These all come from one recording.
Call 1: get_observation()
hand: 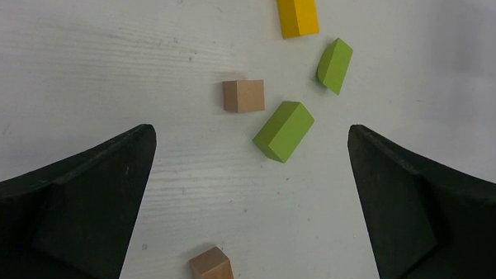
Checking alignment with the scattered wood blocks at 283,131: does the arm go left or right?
right

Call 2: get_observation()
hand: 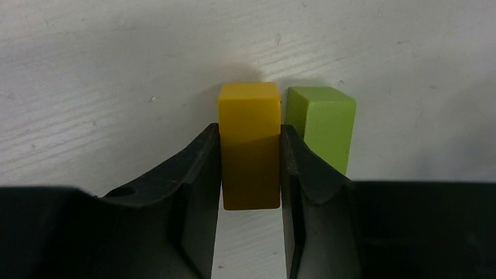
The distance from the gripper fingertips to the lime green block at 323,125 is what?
Around 3.6 cm to the lime green block at 323,125.

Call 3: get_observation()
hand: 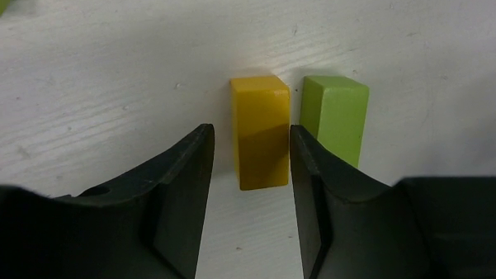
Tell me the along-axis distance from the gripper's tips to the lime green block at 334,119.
Estimated 1.2 cm.

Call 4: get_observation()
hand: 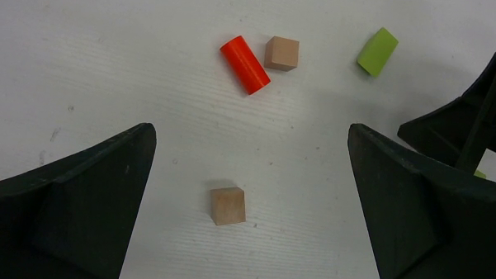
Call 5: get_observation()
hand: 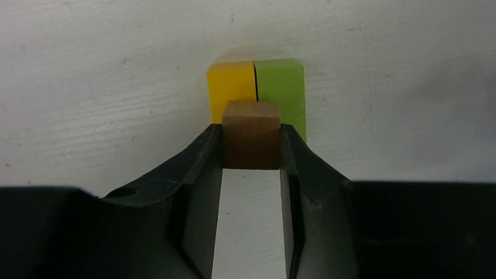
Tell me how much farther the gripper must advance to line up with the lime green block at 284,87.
Close to 3.1 cm.

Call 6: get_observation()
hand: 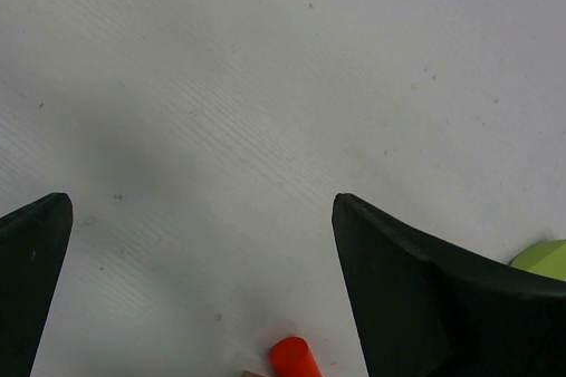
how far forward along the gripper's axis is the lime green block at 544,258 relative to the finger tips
5.9 cm ahead.

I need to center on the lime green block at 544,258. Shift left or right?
My answer: right.

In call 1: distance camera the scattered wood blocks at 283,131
Estimated at 27.2 cm.

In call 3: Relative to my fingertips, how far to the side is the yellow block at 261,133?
It comes to 0.6 cm to the right.

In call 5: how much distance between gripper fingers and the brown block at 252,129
Roughly 1.2 cm.

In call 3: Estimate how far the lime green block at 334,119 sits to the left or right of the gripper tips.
Roughly 4.1 cm to the right for the lime green block at 334,119.

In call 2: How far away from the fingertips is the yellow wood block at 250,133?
It's 2.0 cm.

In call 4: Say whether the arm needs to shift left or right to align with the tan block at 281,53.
right

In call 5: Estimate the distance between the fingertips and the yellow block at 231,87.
3.2 cm from the fingertips.

